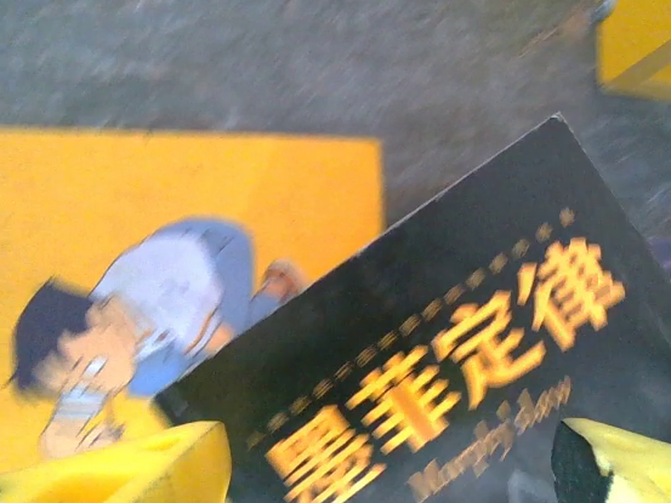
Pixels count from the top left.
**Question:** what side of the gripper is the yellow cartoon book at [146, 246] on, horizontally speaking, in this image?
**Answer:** left

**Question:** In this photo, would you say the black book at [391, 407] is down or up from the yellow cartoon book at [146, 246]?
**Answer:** down

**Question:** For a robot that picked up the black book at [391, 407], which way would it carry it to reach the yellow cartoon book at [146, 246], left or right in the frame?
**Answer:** left

